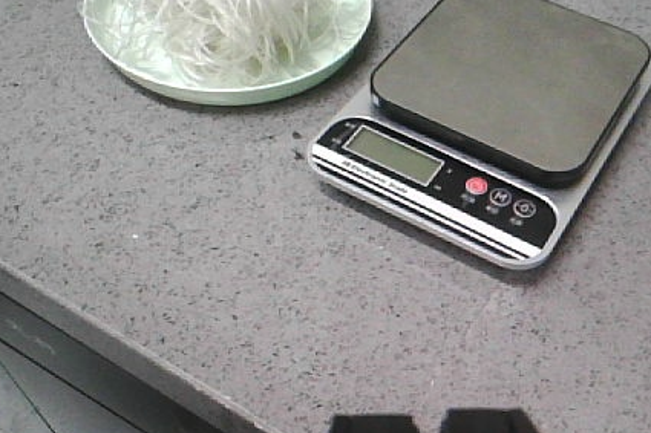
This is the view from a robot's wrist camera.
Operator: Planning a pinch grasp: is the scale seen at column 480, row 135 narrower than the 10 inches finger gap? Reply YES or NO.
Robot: YES.
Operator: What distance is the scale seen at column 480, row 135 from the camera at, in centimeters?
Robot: ~41.6 centimeters.
